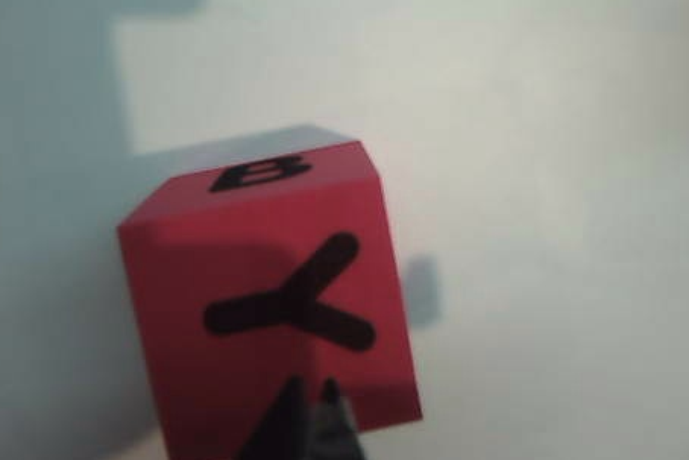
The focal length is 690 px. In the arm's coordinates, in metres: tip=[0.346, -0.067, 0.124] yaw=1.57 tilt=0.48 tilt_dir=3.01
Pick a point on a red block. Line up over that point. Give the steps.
Red block: pixel (261, 269)
Where the gripper would land: (315, 319)
Error right in the image ~ -0.011 m
Error up in the image ~ 0.010 m
Image right, in the arm's axes = (cos(yaw), sin(yaw)) = (cos(1.57), sin(1.57)) = (0.001, 1.000)
Image up, in the arm's axes = (-sin(yaw), cos(yaw)) = (-1.000, 0.001)
Move = error right * image right + error up * image up = -0.011 * (0.001, 1.000) + 0.010 * (-1.000, 0.001) = (-0.010, -0.011) m
Goal = tip + move = (0.346, -0.067) + (-0.010, -0.011) = (0.336, -0.078) m
Length of the move = sqrt((-0.010)**2 + (-0.011)**2) = 0.015 m
Lined up already (within 0.02 m)? 0.015 < 0.02, so yes
